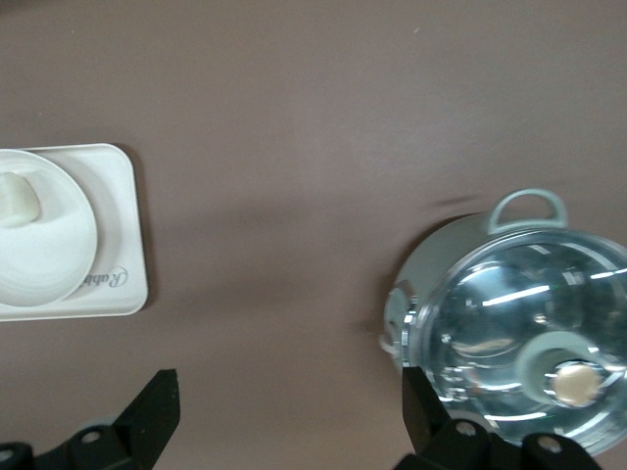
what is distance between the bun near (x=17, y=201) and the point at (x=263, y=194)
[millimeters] 299
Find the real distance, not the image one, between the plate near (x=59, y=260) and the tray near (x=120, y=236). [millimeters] 91
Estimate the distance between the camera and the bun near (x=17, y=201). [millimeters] 459
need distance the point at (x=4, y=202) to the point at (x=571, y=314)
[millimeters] 683
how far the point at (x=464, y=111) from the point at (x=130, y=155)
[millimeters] 415
